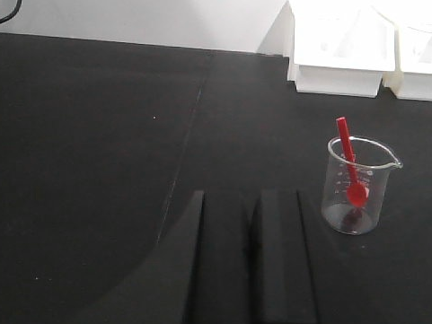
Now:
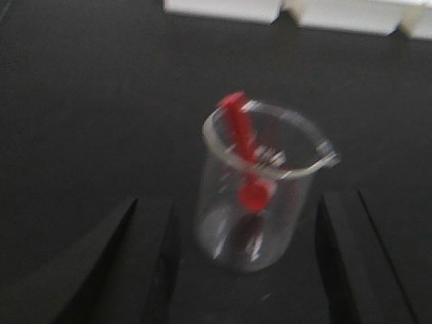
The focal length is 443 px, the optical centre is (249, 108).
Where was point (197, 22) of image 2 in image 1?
[319, 98]
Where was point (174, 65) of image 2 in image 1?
[304, 125]
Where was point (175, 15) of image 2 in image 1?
[304, 93]
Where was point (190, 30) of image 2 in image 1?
[314, 104]
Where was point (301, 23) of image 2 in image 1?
[398, 96]
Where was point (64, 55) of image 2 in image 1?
[236, 120]
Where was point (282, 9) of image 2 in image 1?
[384, 86]
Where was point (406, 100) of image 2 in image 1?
out of view
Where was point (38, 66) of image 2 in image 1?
[223, 126]
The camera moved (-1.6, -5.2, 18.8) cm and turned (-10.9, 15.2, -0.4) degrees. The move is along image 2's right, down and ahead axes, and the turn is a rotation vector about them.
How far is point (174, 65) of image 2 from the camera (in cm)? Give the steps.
In image 1: (304, 125)
Lens distortion: small
Corrected for the turn = (304, 125) rotated by (10.9, -15.2, 0.4) degrees = (186, 40)
Parallax in y = 40 - 65 = -25 px
Pixels from centre = 40 - 108 = -68 px
Depth = (focal length × move down - pixels from centre × move ahead) / parallax = (443 × (-5.2) - (-68) × 18.8) / (-25) = (-2303.6 - (-1278.4)) / (-25) = -1025.2 / (-25) = 41.0 cm
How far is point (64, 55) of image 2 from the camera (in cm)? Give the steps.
In image 1: (236, 120)
Lens distortion: small
Corrected for the turn = (236, 120) rotated by (10.9, -15.2, 0.4) degrees = (113, 33)
Parallax in x = 113 - 64 = 49 px
Pixels from centre = 113 - 249 = -136 px
Depth = (focal length × move right - pixels from centre × move ahead) / parallax = (443 × (-1.6) - (-136) × 18.8) / 49 = (-708.8 - (-2556.8)) / 49 = 1848 / 49 = 37.7 cm
